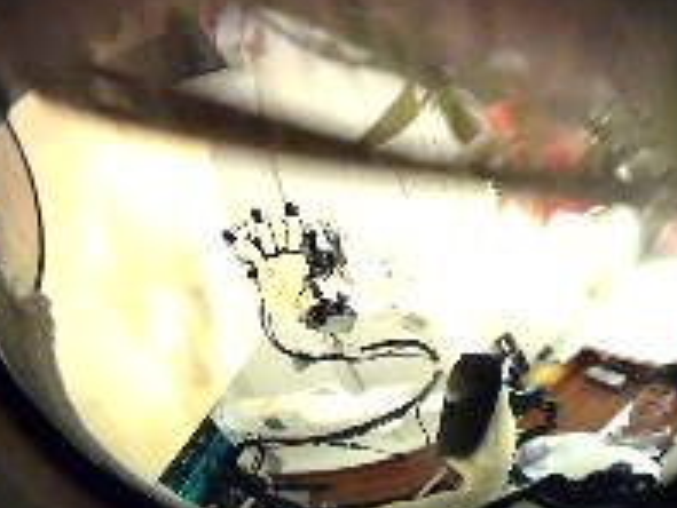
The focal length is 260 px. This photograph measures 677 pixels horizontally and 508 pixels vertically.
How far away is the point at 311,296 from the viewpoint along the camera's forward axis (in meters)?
0.459

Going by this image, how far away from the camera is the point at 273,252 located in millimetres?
501

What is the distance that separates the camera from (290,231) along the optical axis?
0.487 m

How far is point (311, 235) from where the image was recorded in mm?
503

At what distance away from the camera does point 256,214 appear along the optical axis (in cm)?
49.2

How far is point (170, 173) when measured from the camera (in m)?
0.669

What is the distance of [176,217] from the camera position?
0.691 metres

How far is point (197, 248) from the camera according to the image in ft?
2.531

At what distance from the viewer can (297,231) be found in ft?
1.600
